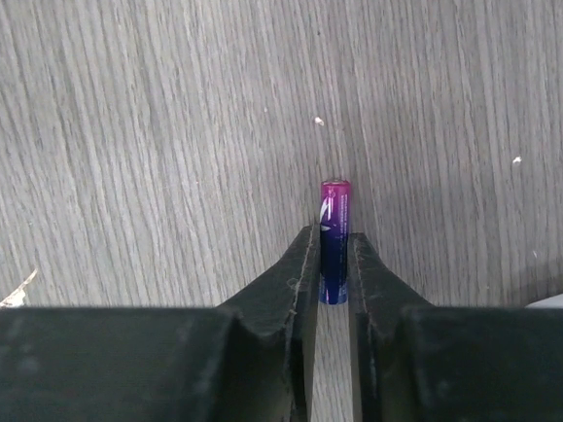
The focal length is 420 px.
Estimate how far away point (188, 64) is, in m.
0.140
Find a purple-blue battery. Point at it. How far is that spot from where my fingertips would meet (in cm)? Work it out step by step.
Where the fingertips would meet: pixel (332, 237), depth ≈ 14.9 cm
Purple-blue battery: pixel (334, 227), depth ≈ 14.2 cm
Ahead = object depth − fingertip depth = 14.2 − 14.9 = -0.7 cm
Right of the fingertips ≈ 0.1 cm
Down from the fingertips ≈ -0.4 cm
Distance = √(ahead² + right² + down²) = √((-0.7)² + 0.1² + (-0.4)²) = 0.8 cm
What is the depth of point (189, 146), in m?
0.145
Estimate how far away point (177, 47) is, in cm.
13.9
